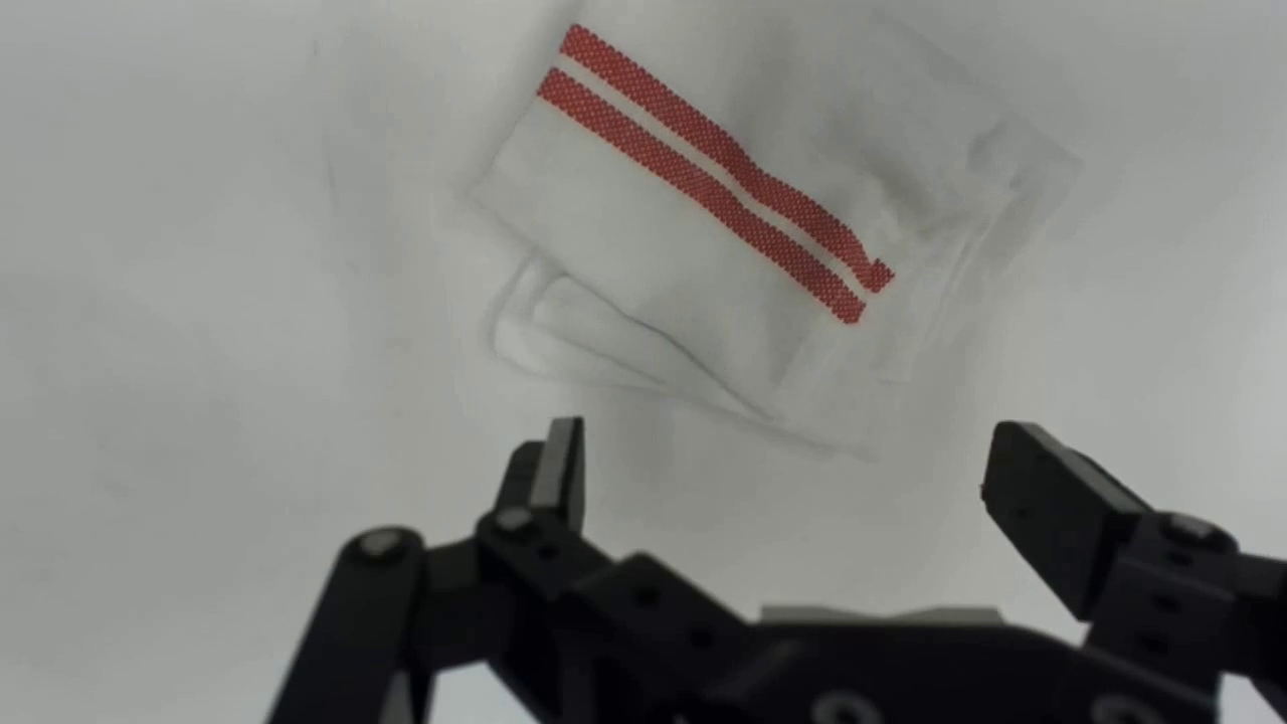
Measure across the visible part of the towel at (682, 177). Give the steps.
Real size ≈ 16.6 cm
Edges: (536, 91), (935, 327)
Size in pixels = √((935 - 536)² + (327 - 91)²) = 464 px
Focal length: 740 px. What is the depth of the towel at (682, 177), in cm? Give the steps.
Depth = focal length · real size / size in pixels = 740 · 16.6 / 464 = 26.5 cm
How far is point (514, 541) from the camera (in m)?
0.11
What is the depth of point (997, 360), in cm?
28.1
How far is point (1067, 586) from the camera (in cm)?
13.4
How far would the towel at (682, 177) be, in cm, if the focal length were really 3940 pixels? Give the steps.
Depth = focal length · real size / size in pixels = 3940 · 16.6 / 464 = 141.0 cm
